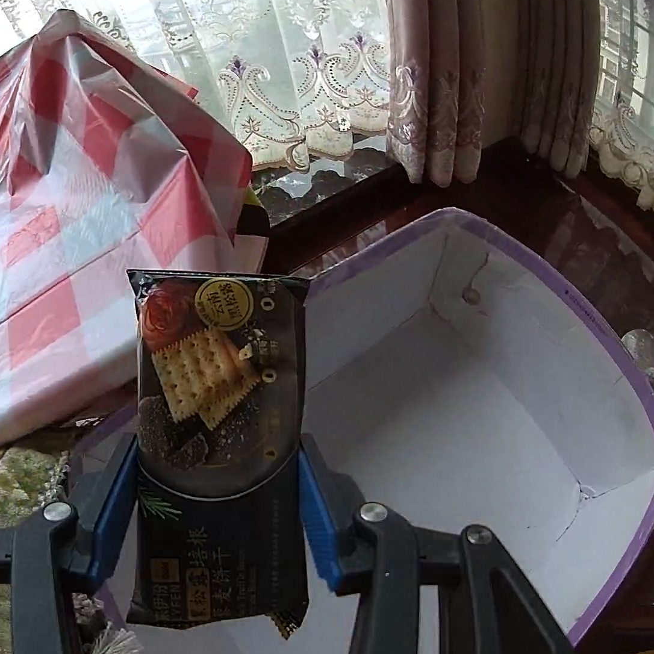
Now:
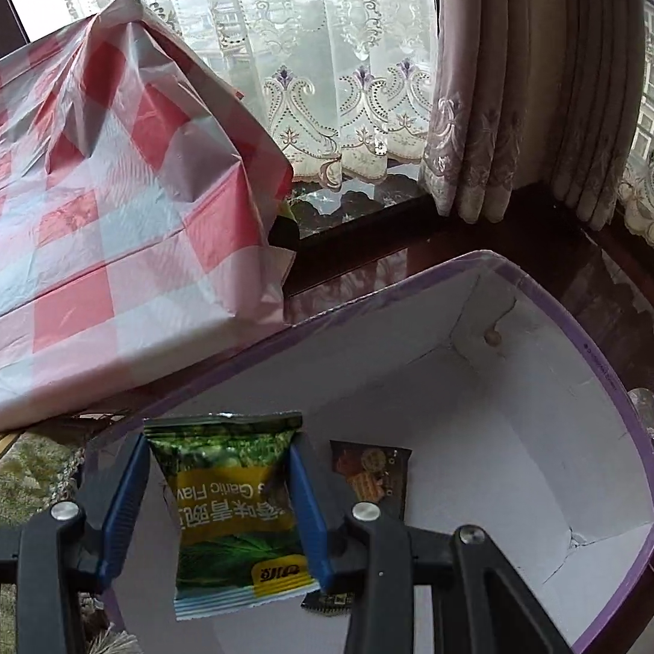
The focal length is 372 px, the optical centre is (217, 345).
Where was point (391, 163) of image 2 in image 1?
[356, 138]
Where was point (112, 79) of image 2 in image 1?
[58, 94]
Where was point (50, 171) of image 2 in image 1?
[13, 192]
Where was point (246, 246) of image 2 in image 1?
[199, 237]
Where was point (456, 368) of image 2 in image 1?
[438, 331]
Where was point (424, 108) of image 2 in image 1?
[383, 79]
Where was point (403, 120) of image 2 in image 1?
[363, 93]
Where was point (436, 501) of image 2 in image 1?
[433, 467]
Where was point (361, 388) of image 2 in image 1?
[343, 363]
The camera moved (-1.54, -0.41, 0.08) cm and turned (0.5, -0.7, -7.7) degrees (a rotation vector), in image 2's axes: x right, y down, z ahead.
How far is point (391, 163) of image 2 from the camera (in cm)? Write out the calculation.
Match in image 1: (356, 138)
Lens distortion: too large to triangulate
Depth: about 95.0 cm
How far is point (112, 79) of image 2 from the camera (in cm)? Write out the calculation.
Match in image 1: (58, 94)
Lens distortion: too large to triangulate
Depth: about 26.3 cm
